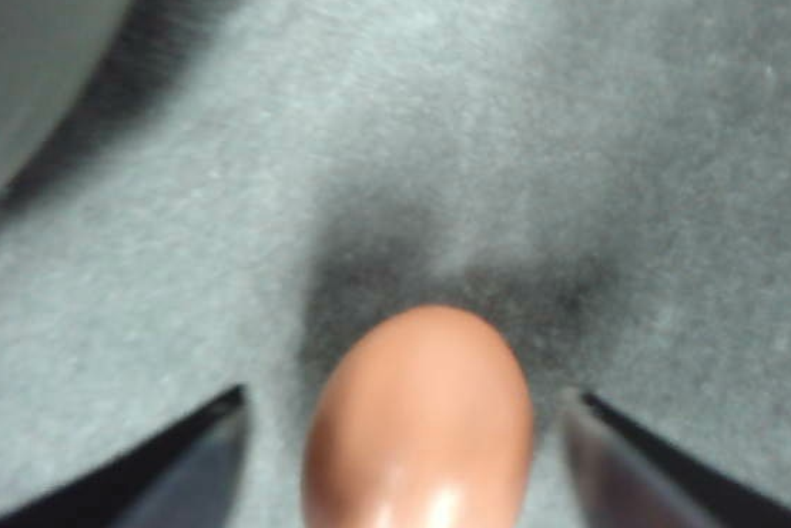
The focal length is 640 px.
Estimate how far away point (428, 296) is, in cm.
14.7
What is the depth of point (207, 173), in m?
0.152
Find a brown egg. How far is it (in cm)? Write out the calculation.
Position in the image: (419, 448)
Edges: (304, 474), (532, 430)
Span in pixels = √((532 - 304)² + (474 - 430)²) = 232 px
Real span ≈ 4.3 cm
Distance = focal length × real span / span in pixels = 640 × 4.3 / 232 = 11.9 cm
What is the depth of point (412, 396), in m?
0.113
